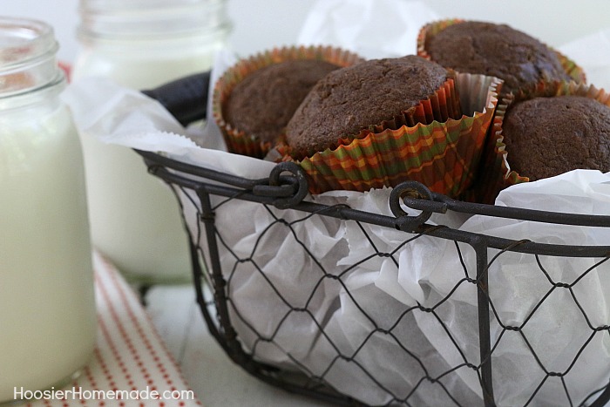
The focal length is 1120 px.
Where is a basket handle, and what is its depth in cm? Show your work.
Pixel: (184, 97)
Opposite edges: (142, 92), (206, 95)
Span in pixels = sqrt((206 - 142)**2 + (95 - 92)**2) = 64 px
True span ~ 2.6 cm
Depth = focal length * true span / span in pixels = 1120 * 2.6 / 64 = 45.5 cm
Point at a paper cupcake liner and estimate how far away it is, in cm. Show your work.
Pixel: (413, 149)
Opposite edges: (310, 186), (490, 121)
Span in pixels = sqrt((490 - 310)**2 + (186 - 121)**2) = 191 px
True span ~ 6.3 cm
Depth = focal length * true span / span in pixels = 1120 * 6.3 / 191 = 36.9 cm
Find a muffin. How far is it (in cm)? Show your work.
Pixel: (391, 127)
Opposite edges: (276, 148), (492, 113)
Span in pixels = sqrt((492 - 276)**2 + (148 - 113)**2) = 219 px
True span ~ 7.3 cm
Depth = focal length * true span / span in pixels = 1120 * 7.3 / 219 = 37.3 cm
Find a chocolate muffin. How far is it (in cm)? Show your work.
Pixel: (361, 100)
Opposite edges: (286, 135), (437, 64)
Span in pixels = sqrt((437 - 286)**2 + (135 - 64)**2) = 167 px
True span ~ 5.7 cm
Depth = focal length * true span / span in pixels = 1120 * 5.7 / 167 = 38.2 cm
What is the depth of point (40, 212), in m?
0.40
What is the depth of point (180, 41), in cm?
51.3
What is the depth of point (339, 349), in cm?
40.9
